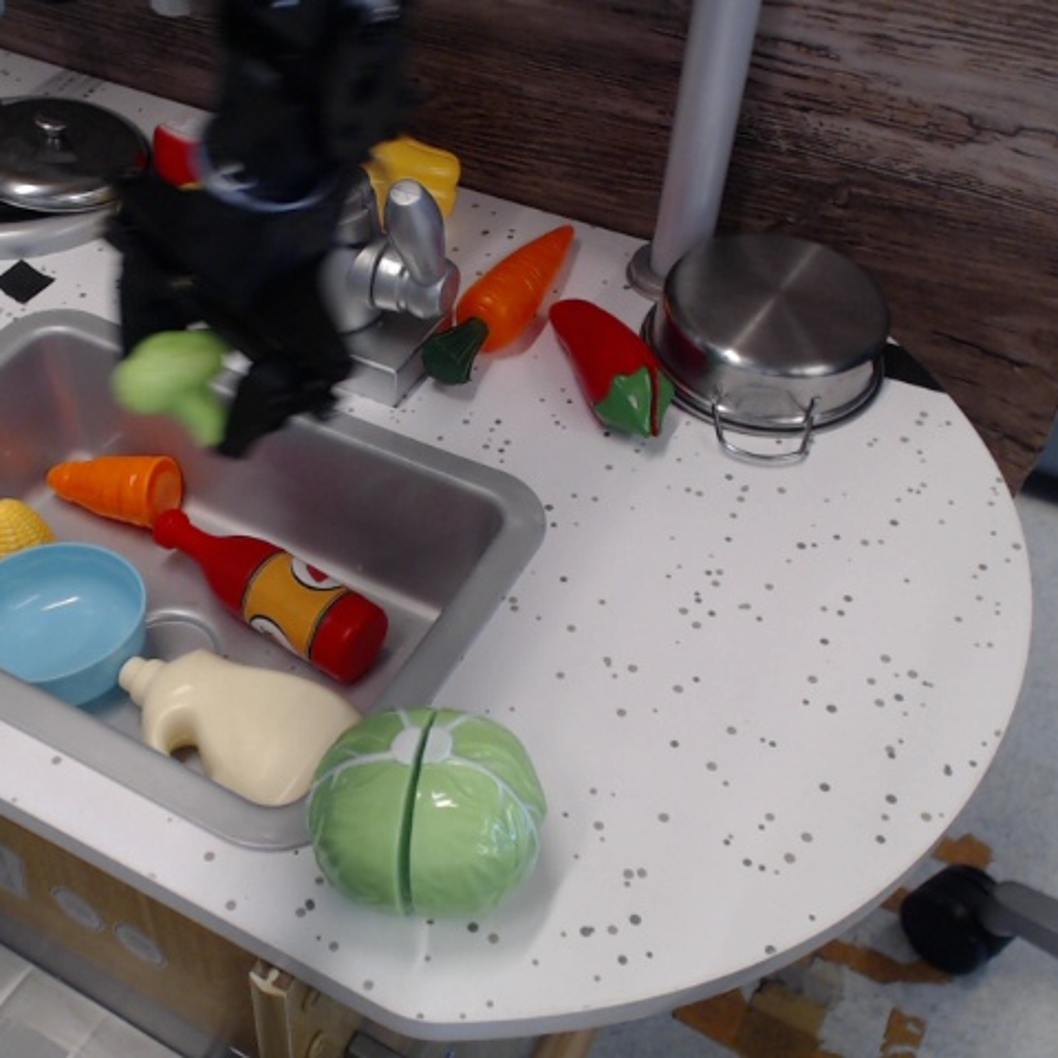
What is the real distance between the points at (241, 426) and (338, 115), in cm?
12.3
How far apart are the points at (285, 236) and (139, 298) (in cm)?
6.5
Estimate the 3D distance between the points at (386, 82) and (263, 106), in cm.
3.4
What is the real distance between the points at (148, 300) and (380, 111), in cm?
11.3
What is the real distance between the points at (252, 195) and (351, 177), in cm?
4.3
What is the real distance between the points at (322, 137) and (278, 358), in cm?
8.5
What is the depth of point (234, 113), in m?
0.37
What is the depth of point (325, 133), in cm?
35.4
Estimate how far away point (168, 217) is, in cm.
42.4
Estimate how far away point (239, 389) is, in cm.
43.0
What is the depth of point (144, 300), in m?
0.44
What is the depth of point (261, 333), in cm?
43.3
